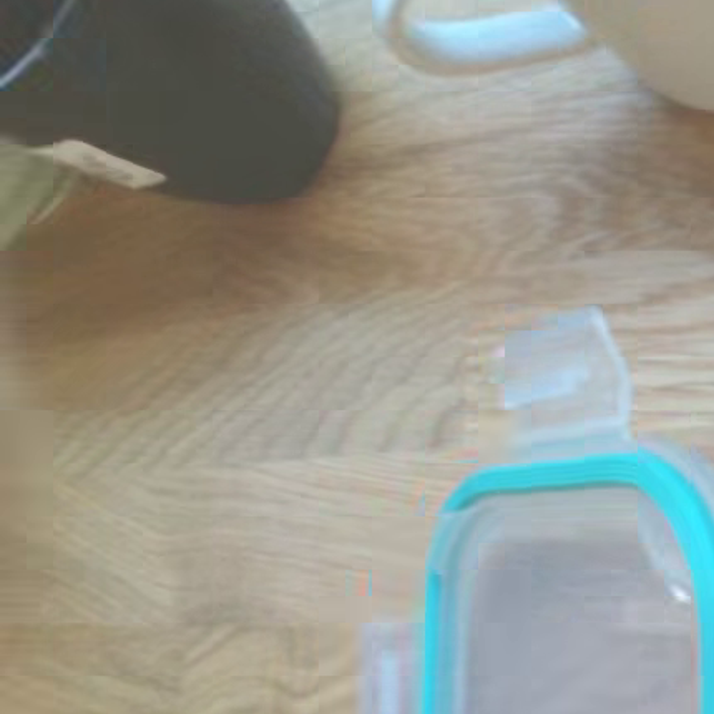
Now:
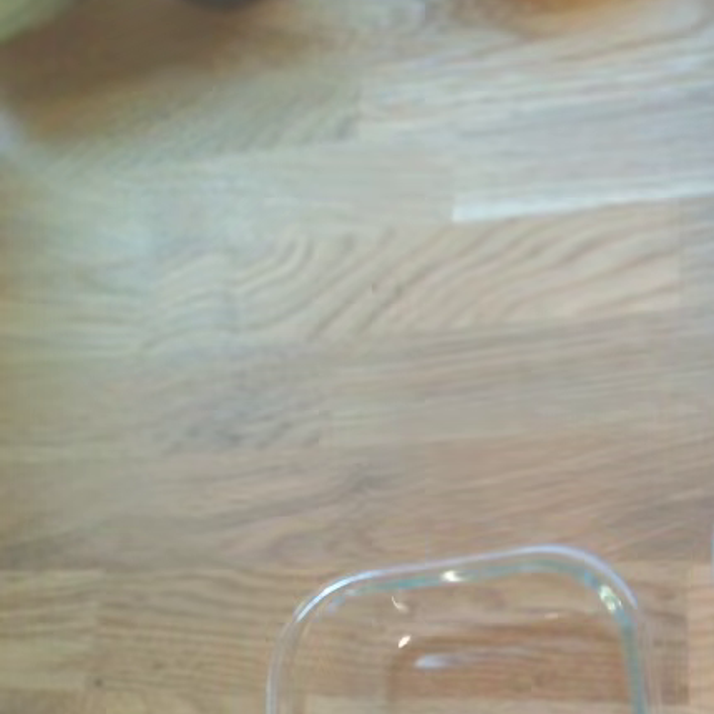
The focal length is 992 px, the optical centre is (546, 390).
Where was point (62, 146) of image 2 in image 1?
[68, 425]
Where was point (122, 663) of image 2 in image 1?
out of view
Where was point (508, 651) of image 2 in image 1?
out of view
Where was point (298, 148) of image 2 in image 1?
[372, 454]
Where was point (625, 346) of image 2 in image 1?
out of view
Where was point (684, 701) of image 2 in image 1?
out of view
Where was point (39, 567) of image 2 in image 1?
out of view
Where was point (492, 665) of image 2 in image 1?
out of view
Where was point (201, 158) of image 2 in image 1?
[240, 460]
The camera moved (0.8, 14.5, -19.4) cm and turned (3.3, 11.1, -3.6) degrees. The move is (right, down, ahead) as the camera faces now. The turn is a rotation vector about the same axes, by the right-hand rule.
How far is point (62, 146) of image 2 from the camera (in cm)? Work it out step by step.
In image 1: (68, 425)
Lens distortion: small
With the camera's turn undone = (68, 425) rotated by (-3.3, -11.1, 3.6) degrees = (-202, 450)
Disparity in y = 450 - 146 = 304 px
Pixels from centre = 450 - 390 = 60 px
Depth = (focal length · move down - pixels from centre · move ahead) / disparity = (992 · 14.5 - 60 · (-19.4)) / 304 = (14384 - (-1164)) / 304 = 15548 / 304 = 51.1 cm
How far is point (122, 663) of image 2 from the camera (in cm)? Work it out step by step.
In image 1: out of view, so can't triangulate
Depth ≈ 41.1 cm
